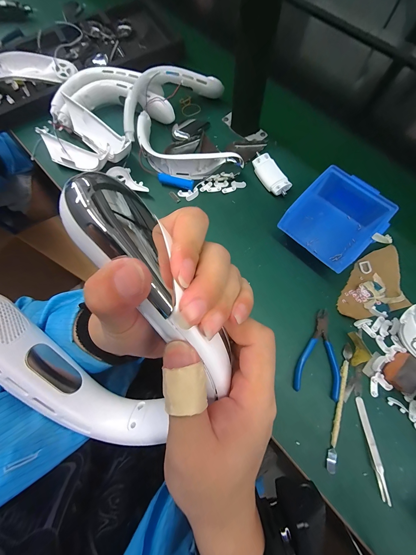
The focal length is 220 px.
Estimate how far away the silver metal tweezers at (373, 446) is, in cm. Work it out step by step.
Opposite edges: (358, 396), (388, 506)
Real span parallel to the image plane ≈ 14.9 cm
Span in the image = √((388 - 358)² + (506 - 396)²) = 114 px
Depth = focal length × real span / span in the image = 220 × 14.9 / 114 = 28.8 cm
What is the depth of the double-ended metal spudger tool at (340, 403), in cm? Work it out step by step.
Opposite edges: (348, 344), (329, 473)
Real span parallel to the image plane ≈ 18.1 cm
Span in the image = √((348 - 329)² + (473 - 344)²) = 130 px
Depth = focal length × real span / span in the image = 220 × 18.1 / 130 = 30.6 cm
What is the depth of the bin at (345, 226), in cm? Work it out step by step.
Opposite edges: (366, 182), (310, 253)
Real span parallel to the image plane ≈ 14.5 cm
Span in the image = √((366 - 310)² + (253 - 182)²) = 90 px
Depth = focal length × real span / span in the image = 220 × 14.5 / 90 = 35.4 cm
